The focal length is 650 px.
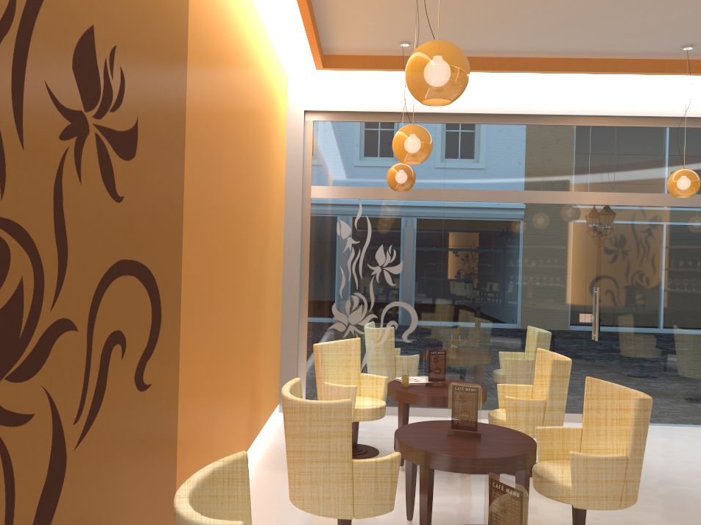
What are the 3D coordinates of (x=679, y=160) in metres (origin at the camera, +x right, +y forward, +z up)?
(3.73, 7.47, 1.16)

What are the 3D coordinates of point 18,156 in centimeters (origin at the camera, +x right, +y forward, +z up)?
(-95, 186, 31)

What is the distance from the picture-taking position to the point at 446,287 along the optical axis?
755 centimetres

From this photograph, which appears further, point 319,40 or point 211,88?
point 319,40

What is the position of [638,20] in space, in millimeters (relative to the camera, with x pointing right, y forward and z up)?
(2587, 5921, 2171)

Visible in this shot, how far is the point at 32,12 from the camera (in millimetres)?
1917

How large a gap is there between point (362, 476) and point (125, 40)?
96.2 inches

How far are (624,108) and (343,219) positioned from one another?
11.1 ft

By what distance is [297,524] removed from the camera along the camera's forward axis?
432cm

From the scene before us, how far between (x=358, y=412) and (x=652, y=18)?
4.35m

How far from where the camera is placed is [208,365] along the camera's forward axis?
4140 mm

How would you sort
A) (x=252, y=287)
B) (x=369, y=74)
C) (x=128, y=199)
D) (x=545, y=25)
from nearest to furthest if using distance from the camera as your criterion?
(x=128, y=199), (x=252, y=287), (x=545, y=25), (x=369, y=74)

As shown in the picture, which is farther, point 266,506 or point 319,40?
point 319,40

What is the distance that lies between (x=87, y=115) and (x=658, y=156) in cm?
685

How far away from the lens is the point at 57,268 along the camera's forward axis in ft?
6.92

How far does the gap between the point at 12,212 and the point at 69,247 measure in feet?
1.21

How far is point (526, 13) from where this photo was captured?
19.1 ft

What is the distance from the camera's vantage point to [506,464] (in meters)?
3.68

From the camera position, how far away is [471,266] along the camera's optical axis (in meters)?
7.54

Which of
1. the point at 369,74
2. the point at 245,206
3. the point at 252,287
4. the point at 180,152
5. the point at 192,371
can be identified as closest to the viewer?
the point at 180,152

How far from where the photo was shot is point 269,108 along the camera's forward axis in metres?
6.31

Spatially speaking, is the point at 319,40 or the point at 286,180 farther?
the point at 286,180

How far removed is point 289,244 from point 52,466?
5488 millimetres
